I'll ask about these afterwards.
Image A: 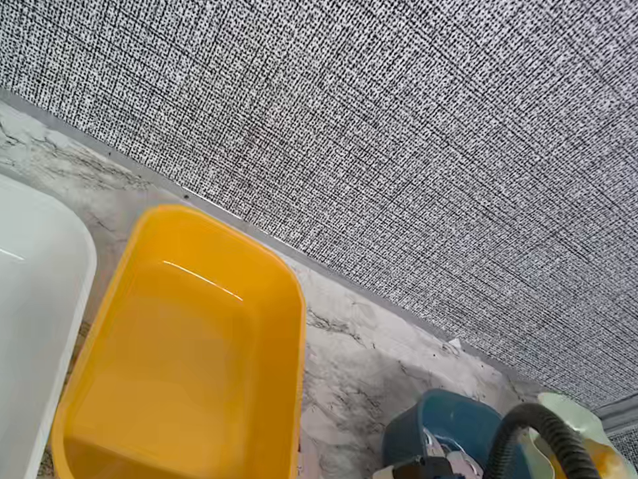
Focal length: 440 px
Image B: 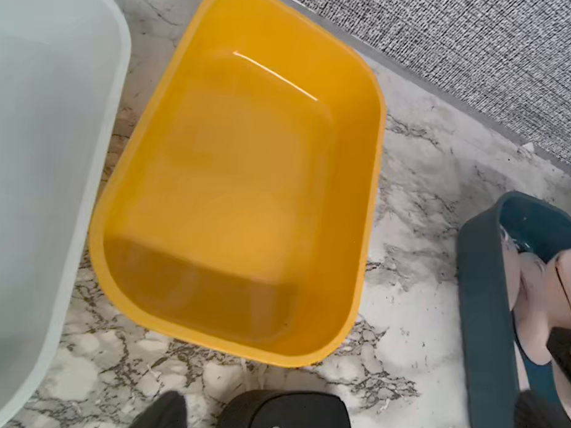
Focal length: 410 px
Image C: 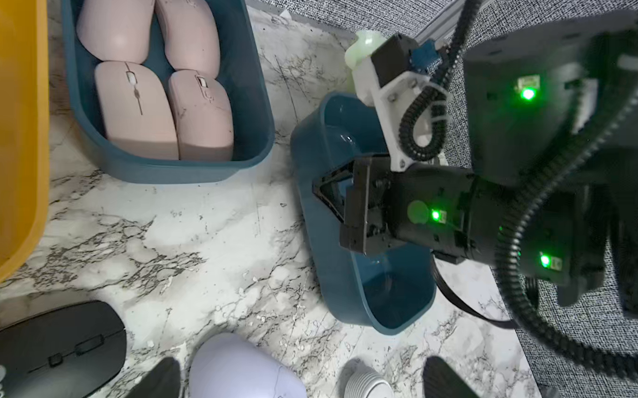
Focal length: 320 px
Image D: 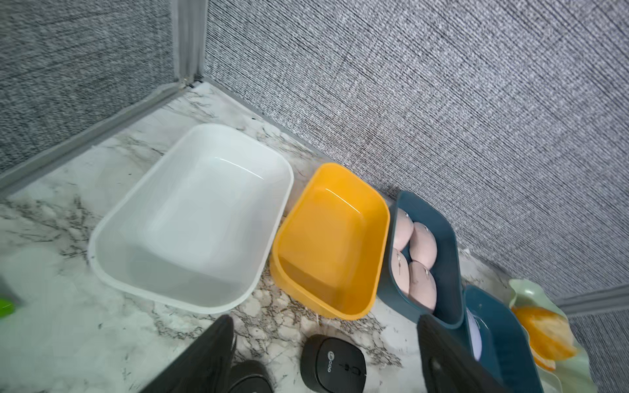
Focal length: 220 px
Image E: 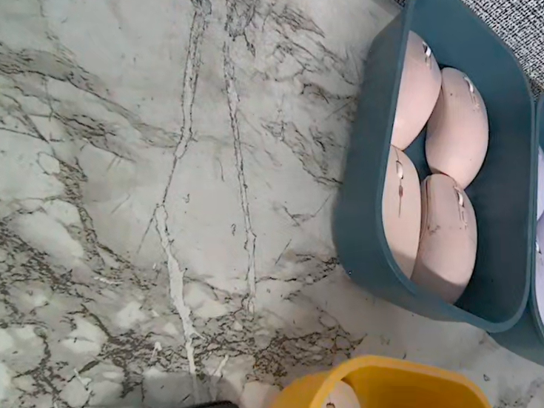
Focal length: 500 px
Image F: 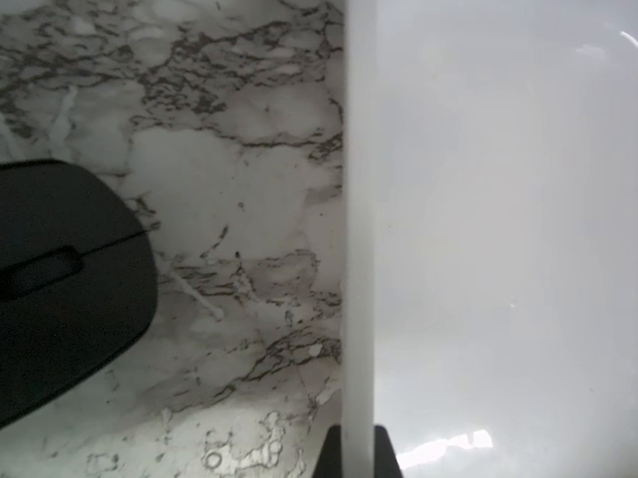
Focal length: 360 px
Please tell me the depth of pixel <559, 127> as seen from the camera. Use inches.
5.1
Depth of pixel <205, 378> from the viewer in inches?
4.6
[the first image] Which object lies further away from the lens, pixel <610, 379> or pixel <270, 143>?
pixel <610, 379>
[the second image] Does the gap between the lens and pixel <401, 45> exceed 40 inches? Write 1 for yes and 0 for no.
0
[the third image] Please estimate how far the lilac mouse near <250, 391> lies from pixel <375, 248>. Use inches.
5.4
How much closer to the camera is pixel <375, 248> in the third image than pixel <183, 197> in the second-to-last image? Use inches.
3.4
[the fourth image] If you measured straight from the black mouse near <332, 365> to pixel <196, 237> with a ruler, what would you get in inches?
9.2
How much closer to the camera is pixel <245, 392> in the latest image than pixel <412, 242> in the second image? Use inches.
10.6
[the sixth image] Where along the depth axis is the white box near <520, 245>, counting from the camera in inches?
5.1
